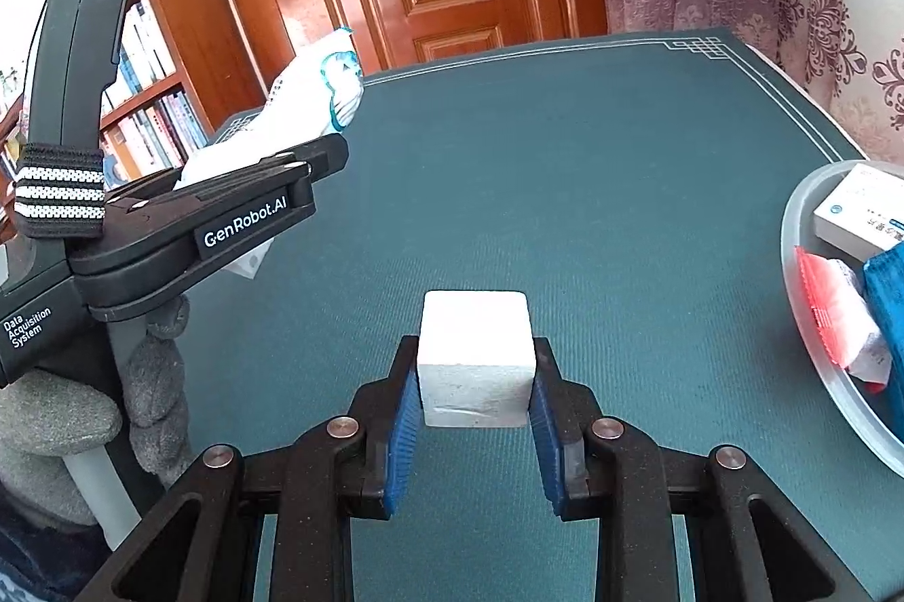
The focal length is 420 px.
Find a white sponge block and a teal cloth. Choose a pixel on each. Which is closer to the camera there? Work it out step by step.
White sponge block: at (476, 350), depth ≈ 10.1 cm
Teal cloth: at (615, 179), depth ≈ 28.4 cm
Comparison: 10.1 < 28.4
Answer: white sponge block
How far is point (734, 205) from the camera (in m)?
0.24
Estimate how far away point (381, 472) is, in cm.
6.6
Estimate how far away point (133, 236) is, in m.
0.08
